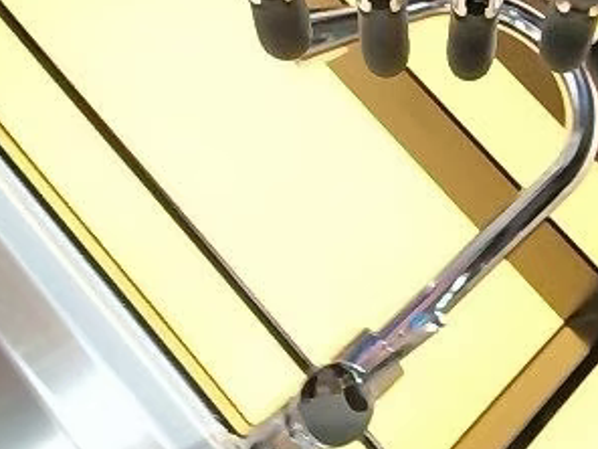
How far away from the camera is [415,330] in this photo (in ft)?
1.406

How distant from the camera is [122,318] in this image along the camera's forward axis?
1.440 ft

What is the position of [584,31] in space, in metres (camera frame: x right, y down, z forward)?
(0.086, -0.058, 0.177)

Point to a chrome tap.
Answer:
[518,211]

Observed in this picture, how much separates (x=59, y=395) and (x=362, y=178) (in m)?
0.436

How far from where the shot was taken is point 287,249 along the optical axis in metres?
0.719

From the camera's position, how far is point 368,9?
0.592 feet

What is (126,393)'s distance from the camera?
41.2 cm

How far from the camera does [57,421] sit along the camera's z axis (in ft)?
1.309

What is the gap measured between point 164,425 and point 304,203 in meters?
0.368

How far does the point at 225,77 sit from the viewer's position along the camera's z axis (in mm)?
772

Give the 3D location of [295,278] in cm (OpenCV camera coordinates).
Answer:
(-0.1, 5.8, 71.1)

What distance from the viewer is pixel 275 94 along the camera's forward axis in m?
0.774
